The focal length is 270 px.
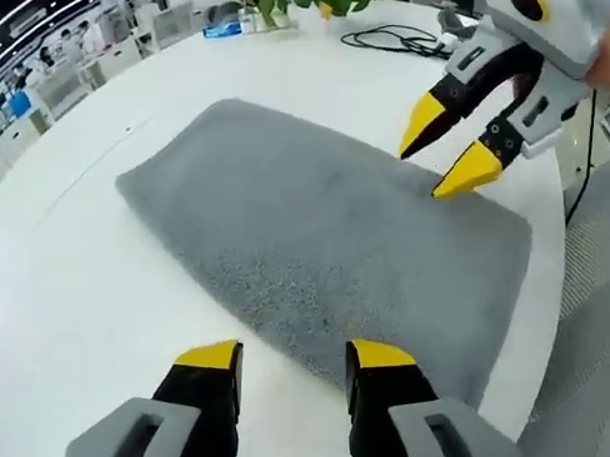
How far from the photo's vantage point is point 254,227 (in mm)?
209

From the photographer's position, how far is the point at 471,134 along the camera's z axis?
26.0 cm

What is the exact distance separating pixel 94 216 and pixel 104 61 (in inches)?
98.95

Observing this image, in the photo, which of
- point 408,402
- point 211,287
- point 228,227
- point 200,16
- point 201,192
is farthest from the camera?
point 200,16

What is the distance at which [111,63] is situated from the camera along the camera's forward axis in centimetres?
157.6

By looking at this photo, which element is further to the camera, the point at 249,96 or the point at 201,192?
the point at 249,96

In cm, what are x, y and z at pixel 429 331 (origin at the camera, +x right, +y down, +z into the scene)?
(8.0, 6.7, 14.8)

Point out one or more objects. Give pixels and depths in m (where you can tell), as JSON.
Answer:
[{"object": "round white table", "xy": [76, 294]}, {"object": "grey towel", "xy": [314, 231], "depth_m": 0.201}]

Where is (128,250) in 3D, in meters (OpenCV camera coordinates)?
(-0.164, 0.021, 0.207)

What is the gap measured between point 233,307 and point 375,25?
817 millimetres

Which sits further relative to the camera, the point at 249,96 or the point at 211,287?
the point at 249,96

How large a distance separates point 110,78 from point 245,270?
271.8cm

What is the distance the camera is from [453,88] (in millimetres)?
148

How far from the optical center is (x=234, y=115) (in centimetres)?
31.7

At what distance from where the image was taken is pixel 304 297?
0.172 metres

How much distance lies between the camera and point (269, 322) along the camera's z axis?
16.4cm

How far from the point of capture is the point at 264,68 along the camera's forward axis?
0.416 metres

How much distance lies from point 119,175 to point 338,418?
35.0cm
